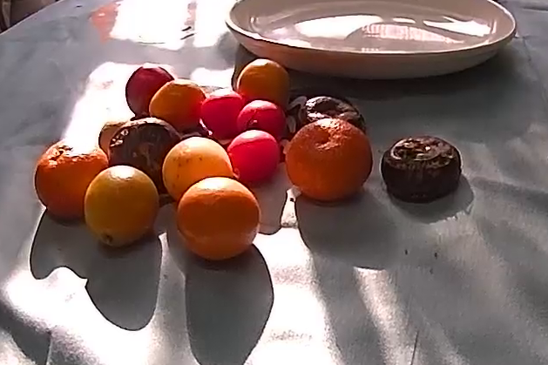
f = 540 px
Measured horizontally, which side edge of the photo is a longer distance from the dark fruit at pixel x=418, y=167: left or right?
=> left
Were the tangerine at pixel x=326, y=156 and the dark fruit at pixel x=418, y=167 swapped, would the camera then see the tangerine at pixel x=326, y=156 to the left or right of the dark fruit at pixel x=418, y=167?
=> right
